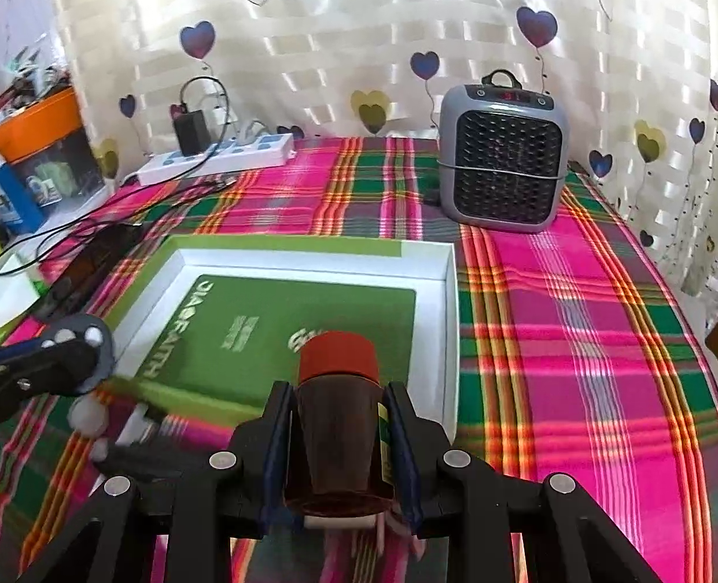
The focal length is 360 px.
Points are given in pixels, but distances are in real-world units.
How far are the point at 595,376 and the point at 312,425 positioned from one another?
20.2cm

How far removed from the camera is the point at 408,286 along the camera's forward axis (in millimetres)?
266

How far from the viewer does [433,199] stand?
0.362 metres

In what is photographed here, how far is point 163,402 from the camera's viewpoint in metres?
0.182

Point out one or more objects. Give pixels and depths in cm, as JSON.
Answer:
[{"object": "green box", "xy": [303, 320], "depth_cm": 24.7}]

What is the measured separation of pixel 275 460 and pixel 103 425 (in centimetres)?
18.7

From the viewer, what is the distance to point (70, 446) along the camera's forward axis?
170mm

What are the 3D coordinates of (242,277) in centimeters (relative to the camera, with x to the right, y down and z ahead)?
(-9.6, -1.2, 28.4)

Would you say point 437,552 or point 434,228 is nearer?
point 437,552

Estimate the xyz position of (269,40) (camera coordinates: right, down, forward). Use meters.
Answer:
(-0.124, -0.372, 0.419)

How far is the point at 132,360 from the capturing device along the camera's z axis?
22.4cm

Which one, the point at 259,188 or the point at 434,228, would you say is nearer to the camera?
the point at 434,228

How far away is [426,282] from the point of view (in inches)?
10.55

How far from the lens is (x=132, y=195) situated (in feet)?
1.509

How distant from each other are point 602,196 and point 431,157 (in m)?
0.246

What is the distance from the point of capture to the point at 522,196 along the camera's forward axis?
0.284 metres

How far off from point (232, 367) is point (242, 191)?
25.8 centimetres

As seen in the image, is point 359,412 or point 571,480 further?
point 359,412
